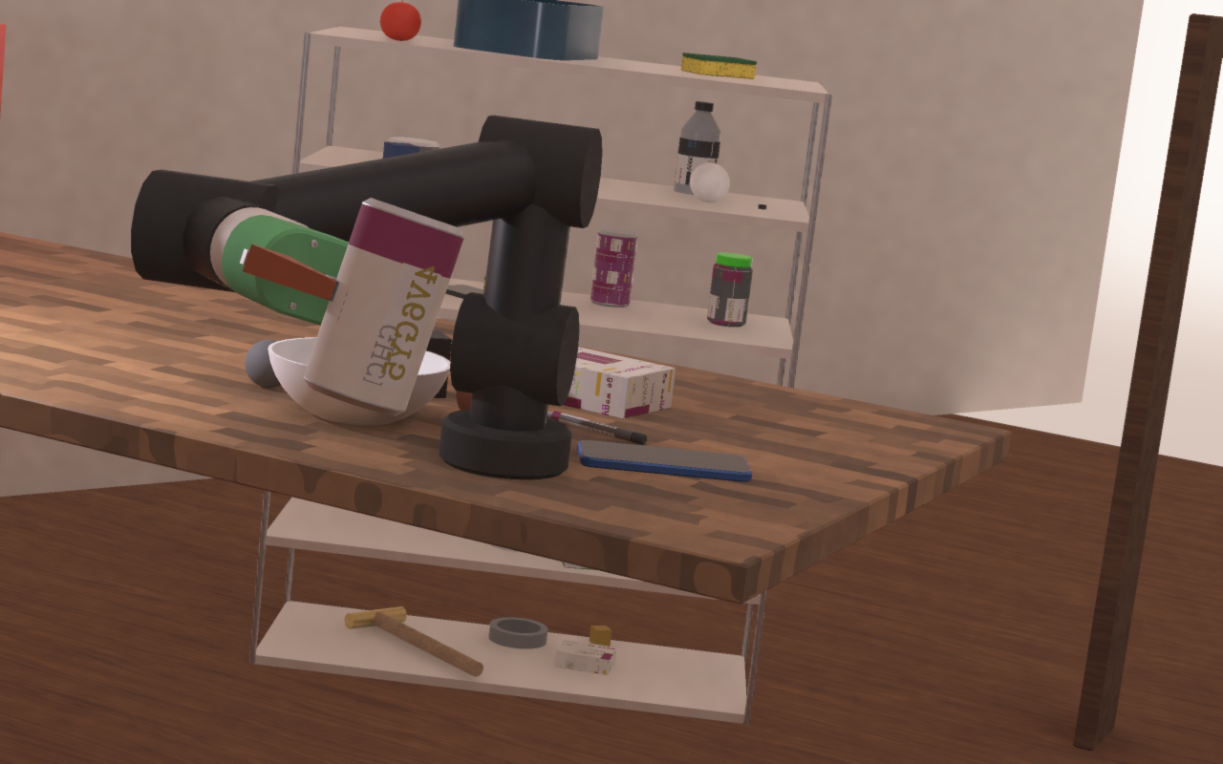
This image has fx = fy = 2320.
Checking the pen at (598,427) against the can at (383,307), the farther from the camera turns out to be the pen.
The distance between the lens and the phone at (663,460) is 1.91 m.
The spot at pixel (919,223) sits 6.28 m from the camera.
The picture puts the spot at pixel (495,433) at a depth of 1.82 m.
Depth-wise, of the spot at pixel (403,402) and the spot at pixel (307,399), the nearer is the spot at pixel (403,402).
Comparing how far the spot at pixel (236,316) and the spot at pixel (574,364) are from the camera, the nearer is the spot at pixel (574,364).
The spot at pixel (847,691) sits 3.94 m from the camera.
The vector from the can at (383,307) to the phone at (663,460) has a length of 0.56 m.
